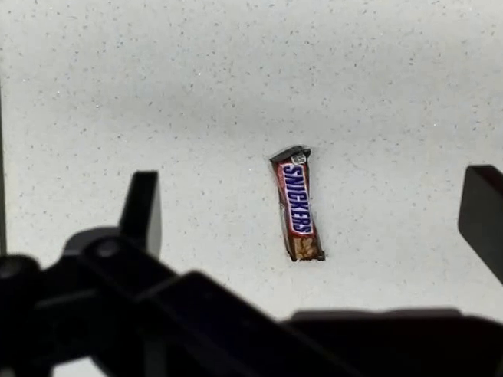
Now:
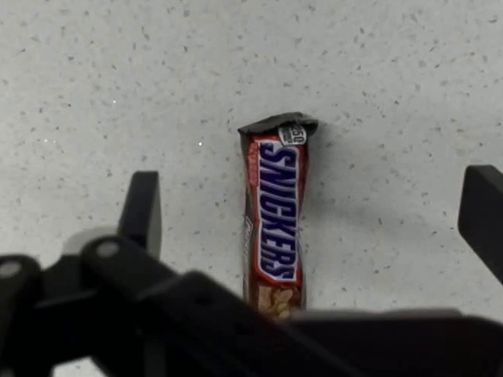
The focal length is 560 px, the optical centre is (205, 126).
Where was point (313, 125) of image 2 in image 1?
[308, 151]
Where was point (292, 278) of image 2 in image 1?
[311, 232]
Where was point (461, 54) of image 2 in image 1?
[377, 102]
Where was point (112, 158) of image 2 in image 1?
[203, 184]
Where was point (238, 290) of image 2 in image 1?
[282, 244]
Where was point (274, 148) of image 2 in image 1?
[290, 167]
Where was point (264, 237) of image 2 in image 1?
[292, 212]
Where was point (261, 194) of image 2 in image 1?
[287, 191]
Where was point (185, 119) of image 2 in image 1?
[240, 158]
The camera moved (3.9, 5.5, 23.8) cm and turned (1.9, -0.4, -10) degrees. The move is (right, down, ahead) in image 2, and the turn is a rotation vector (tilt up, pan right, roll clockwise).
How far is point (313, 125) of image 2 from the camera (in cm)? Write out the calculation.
Match in image 1: (308, 151)
Lens distortion: small
Corrected for the turn = (308, 151) rotated by (-1.9, 0.4, 10) degrees = (305, 188)
Shift in y = 188 - 125 = 63 px
Pixels from centre = 188 - 126 = 62 px
Depth = (focal length * move down - pixels from centre * move ahead) / shift = (560 * 5.5 - 62 * 23.8) / 63 = (3080 - 1475.6) / 63 = 1604.4 / 63 = 25.5 cm
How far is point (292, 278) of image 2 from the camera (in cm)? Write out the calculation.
Match in image 1: (311, 232)
Lens distortion: small
Corrected for the turn = (311, 232) rotated by (-1.9, 0.4, 10) degrees = (294, 269)
Shift in y = 269 - 278 = -9 px, too small to triangulate
Estimated depth: about 28.2 cm
